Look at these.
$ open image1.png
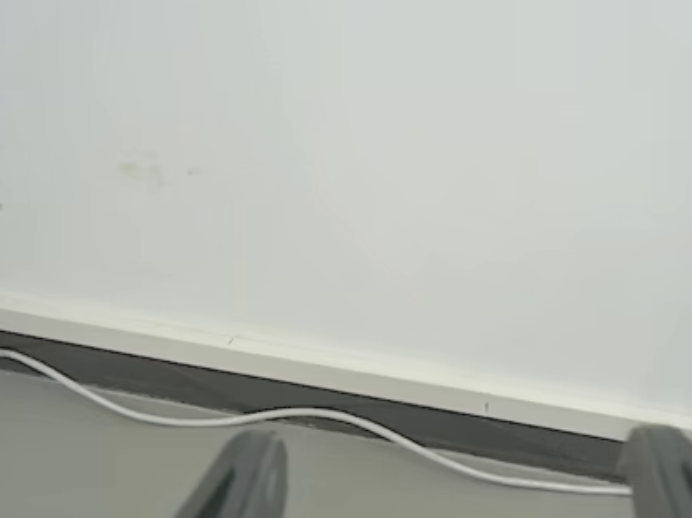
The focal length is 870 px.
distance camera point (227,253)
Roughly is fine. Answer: approximately 56 centimetres
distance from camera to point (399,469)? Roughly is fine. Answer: approximately 57 centimetres
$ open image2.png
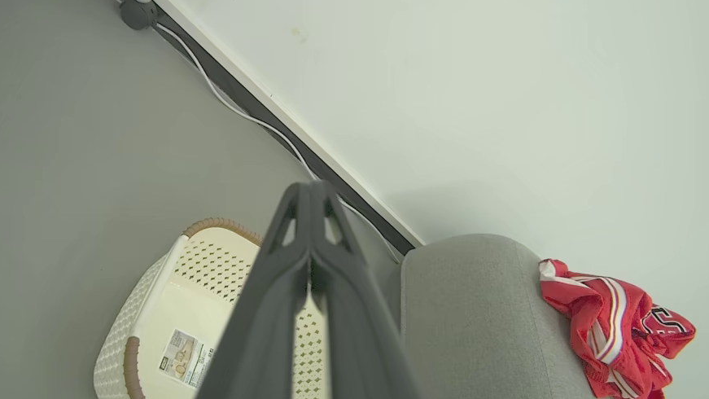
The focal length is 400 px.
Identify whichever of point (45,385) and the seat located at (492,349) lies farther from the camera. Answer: the seat located at (492,349)
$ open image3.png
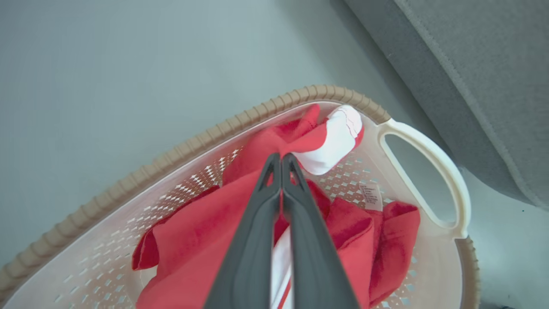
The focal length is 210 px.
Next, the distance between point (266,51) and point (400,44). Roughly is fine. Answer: approximately 15 centimetres
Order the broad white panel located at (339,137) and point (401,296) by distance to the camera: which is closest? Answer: the broad white panel located at (339,137)
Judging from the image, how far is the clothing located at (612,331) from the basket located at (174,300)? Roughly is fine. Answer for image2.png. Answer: approximately 55 centimetres
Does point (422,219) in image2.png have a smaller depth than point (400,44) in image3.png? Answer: no
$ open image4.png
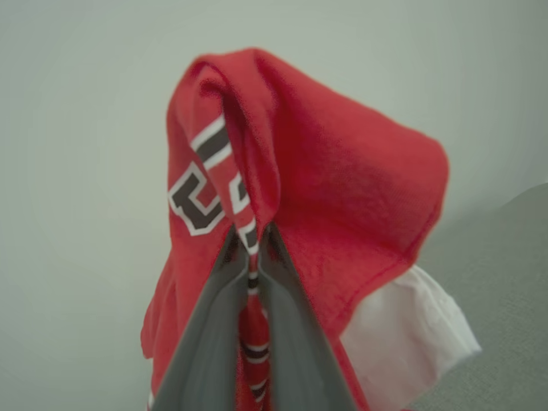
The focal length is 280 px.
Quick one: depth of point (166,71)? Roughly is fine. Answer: approximately 29 centimetres
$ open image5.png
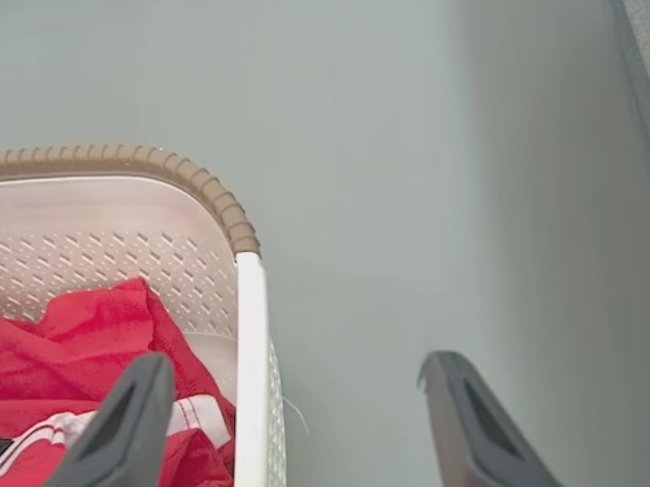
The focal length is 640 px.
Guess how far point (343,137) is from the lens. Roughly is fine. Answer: approximately 38 centimetres
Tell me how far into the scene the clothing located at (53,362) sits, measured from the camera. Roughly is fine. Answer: approximately 27 centimetres
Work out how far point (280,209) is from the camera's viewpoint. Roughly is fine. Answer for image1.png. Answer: approximately 54 centimetres
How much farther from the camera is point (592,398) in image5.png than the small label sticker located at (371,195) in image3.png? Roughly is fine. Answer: 12 centimetres
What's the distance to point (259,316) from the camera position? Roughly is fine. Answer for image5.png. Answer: approximately 19 centimetres
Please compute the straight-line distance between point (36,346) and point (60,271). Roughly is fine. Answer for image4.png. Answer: approximately 12 centimetres
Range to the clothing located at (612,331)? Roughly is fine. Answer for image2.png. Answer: approximately 56 centimetres
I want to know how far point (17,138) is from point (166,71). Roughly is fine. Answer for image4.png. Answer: approximately 16 centimetres
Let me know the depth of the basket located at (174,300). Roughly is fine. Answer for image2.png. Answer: approximately 47 centimetres
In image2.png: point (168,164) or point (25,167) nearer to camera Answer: point (25,167)
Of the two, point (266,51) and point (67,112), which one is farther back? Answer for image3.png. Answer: point (266,51)
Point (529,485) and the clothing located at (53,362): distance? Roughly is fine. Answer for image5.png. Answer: approximately 23 centimetres
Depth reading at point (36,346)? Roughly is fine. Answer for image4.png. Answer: approximately 34 centimetres
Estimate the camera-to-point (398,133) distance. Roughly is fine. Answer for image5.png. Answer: approximately 37 centimetres
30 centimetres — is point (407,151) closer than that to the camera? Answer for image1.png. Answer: no
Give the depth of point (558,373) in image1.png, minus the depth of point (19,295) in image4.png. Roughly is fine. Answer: 23 centimetres
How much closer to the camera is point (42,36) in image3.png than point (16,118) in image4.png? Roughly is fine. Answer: 7 centimetres
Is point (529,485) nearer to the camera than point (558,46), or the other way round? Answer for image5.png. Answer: point (529,485)
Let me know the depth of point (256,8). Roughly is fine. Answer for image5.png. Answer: approximately 44 centimetres
